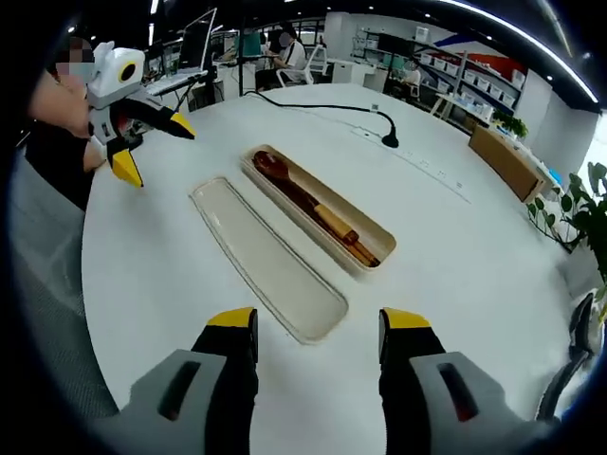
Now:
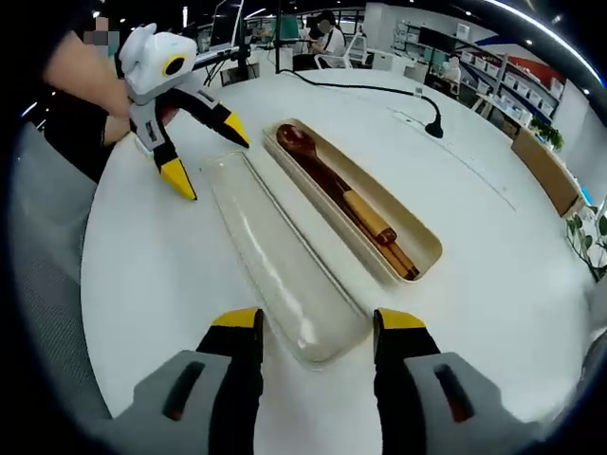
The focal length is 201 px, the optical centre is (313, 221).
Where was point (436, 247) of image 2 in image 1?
[391, 242]
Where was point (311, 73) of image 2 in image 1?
[275, 93]
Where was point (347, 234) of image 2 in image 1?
[320, 239]
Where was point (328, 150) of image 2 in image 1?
[299, 172]
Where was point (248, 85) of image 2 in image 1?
[216, 109]
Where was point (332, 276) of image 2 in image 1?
[313, 272]
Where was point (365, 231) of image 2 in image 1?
[334, 235]
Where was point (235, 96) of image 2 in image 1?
[204, 120]
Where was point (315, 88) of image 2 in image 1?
[279, 110]
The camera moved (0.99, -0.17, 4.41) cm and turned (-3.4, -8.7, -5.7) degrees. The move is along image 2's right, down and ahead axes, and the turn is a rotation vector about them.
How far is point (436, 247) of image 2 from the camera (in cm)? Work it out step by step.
Match in image 1: (391, 242)
Lens distortion: too large to triangulate
Depth ≈ 13.0 cm
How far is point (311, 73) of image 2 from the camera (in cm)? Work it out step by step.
Match in image 1: (275, 93)
Lens distortion: too large to triangulate
Depth ≈ 55.2 cm
